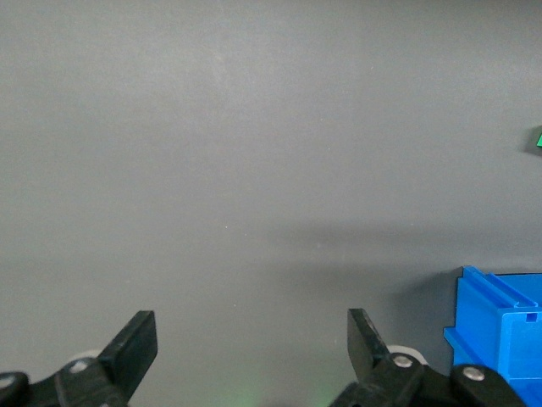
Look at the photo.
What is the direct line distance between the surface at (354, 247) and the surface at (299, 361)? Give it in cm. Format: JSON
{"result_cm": 23.6}
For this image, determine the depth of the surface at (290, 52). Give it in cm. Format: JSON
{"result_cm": 49.2}
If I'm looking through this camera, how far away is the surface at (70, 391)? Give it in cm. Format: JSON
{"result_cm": 9.4}
